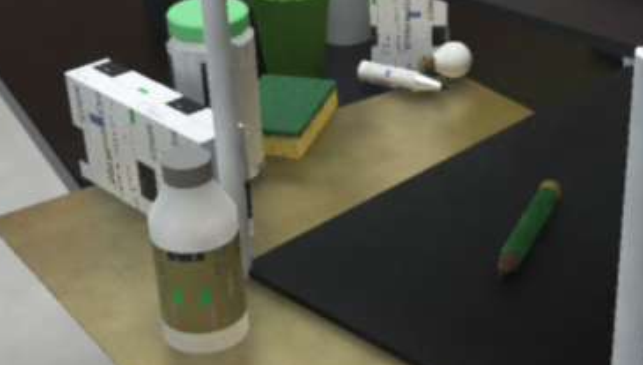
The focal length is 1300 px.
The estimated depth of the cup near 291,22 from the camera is 45.2 inches.
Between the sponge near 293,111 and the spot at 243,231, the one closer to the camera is the spot at 243,231.
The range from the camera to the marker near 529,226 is 35.0 inches.
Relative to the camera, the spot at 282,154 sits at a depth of 41.2 inches.
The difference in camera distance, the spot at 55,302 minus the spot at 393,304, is 62.3 inches.
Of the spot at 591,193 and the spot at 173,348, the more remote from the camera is the spot at 591,193.
